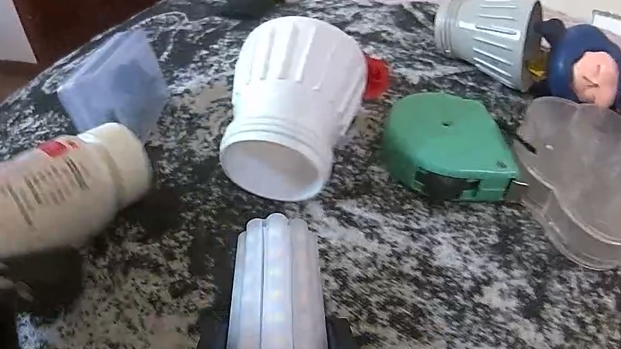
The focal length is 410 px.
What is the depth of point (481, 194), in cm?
16.2
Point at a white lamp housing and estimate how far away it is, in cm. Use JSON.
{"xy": [292, 104], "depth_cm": 14.8}
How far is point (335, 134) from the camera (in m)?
0.160
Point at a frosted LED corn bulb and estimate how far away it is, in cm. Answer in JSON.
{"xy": [274, 325], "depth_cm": 10.3}
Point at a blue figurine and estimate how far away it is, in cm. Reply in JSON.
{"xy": [613, 77], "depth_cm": 16.3}
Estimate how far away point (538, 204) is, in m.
0.155
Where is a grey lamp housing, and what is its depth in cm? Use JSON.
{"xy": [490, 40], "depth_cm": 20.0}
